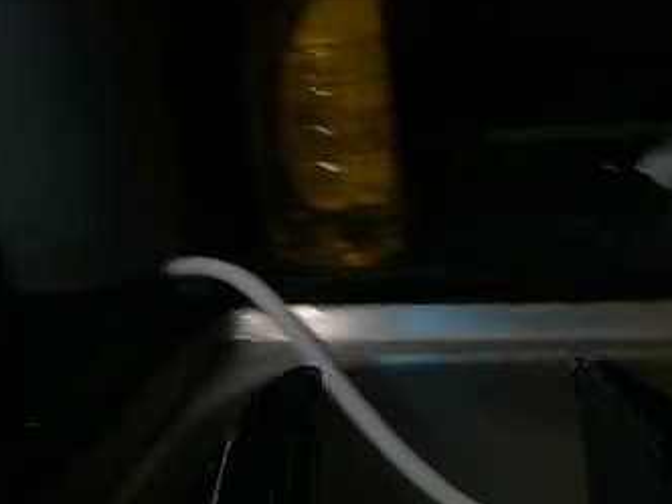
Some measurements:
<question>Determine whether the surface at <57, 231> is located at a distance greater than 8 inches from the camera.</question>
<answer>Yep</answer>
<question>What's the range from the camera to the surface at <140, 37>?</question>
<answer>17.4 inches</answer>
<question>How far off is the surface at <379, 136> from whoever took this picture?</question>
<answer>17.7 inches</answer>
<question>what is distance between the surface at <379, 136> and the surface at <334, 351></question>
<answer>4.7 inches</answer>
